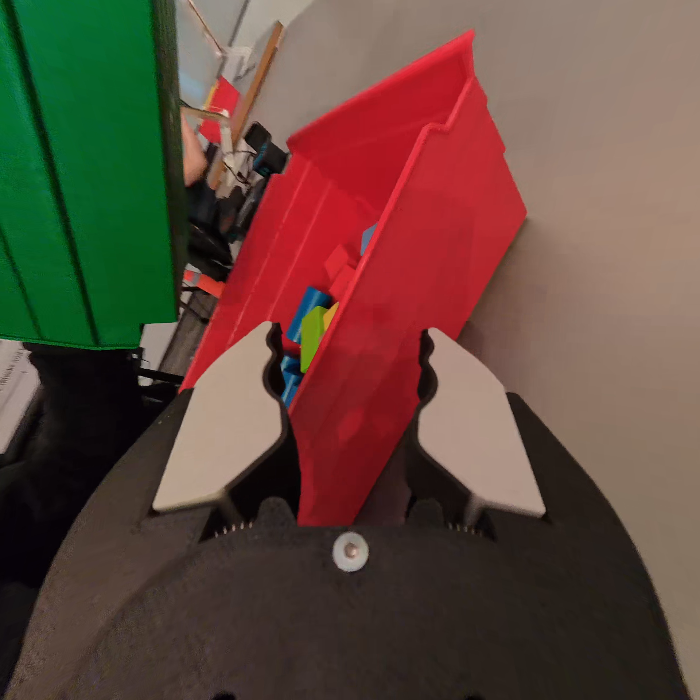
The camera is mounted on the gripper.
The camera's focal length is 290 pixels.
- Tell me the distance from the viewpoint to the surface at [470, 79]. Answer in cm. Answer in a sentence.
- Its depth is about 12.0 cm.
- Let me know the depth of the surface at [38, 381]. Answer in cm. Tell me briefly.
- Roughly 49.7 cm from the viewpoint.
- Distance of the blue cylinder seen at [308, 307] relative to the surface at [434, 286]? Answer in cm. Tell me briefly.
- 16.4 cm or so.
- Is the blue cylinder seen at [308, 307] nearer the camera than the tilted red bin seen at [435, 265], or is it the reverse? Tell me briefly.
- The tilted red bin.
